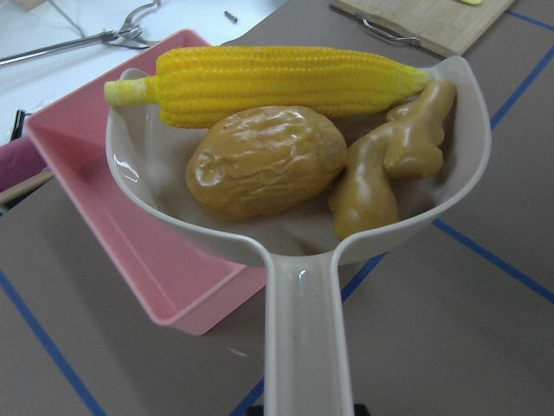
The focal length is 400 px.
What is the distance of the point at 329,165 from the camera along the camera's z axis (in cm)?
20.1

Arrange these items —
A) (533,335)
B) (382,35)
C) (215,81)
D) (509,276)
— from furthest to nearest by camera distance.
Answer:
1. (382,35)
2. (509,276)
3. (533,335)
4. (215,81)

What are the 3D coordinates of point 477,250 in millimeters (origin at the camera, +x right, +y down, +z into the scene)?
(221, 44, 445)

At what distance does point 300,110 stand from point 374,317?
0.283 meters

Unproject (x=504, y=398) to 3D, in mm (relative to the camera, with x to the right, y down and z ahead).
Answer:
(211, 175, 373)

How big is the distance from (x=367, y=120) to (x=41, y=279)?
0.428 m

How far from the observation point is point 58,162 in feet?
1.562

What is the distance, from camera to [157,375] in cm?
40.7

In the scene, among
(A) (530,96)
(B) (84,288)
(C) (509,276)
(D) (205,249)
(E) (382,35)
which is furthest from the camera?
(E) (382,35)

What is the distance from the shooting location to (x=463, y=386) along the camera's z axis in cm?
38.1

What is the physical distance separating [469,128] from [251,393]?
0.313 metres

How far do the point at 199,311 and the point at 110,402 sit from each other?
0.146 m

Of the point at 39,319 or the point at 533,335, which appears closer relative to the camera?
the point at 533,335

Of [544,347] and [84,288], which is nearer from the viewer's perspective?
[544,347]

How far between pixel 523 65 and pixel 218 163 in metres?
0.570

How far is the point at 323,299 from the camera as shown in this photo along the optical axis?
0.140 metres

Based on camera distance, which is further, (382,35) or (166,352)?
(382,35)

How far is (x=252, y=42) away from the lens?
64.7cm

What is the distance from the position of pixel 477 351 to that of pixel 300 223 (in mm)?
288

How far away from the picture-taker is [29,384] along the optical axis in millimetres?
414

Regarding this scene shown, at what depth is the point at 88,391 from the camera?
406 mm

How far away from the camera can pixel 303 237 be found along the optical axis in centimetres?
21.5

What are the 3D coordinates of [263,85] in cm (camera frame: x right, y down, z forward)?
(-0.7, -6.4, 20.5)
